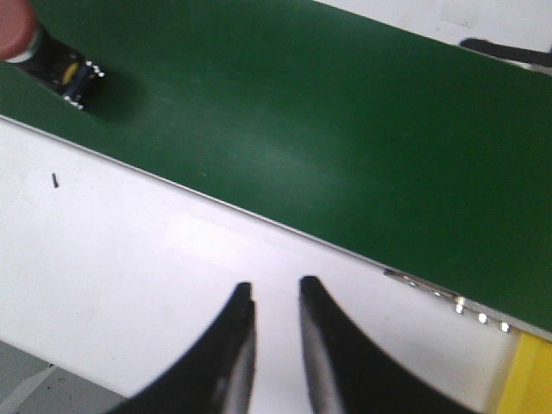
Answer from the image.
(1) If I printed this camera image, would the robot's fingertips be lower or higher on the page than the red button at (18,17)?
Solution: Lower
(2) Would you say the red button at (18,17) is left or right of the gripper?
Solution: Left
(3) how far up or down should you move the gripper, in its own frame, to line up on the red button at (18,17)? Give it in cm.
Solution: 8.0cm up
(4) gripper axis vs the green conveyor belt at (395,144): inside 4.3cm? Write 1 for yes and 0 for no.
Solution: 0
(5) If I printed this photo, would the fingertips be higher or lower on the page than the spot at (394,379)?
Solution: Higher
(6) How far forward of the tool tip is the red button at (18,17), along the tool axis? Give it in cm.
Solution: 13.1cm
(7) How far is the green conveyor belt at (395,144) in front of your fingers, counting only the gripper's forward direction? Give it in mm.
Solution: 165mm
